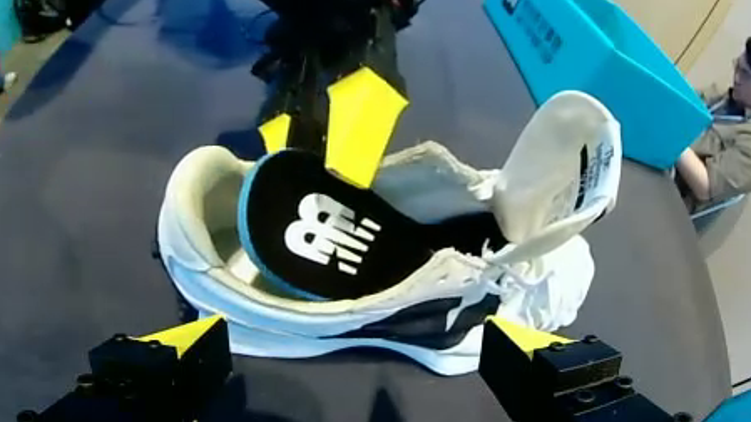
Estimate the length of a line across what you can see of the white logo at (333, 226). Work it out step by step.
True span ≈ 2.6 cm
Opposite edges: (314, 262), (345, 206)
Apparent span = √((345 − 314)² + (262 − 206)²) = 64 px
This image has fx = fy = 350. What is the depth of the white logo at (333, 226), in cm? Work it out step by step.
Depth = focal length × true span ÷ apparent span = 350 × 2.6 ÷ 64 = 14.2 cm
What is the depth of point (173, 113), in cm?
28.3
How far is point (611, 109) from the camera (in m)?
0.346
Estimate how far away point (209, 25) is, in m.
0.369
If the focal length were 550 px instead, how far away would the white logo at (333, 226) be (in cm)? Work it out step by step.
Depth = focal length × true span ÷ apparent span = 550 × 2.6 ÷ 64 = 22.3 cm
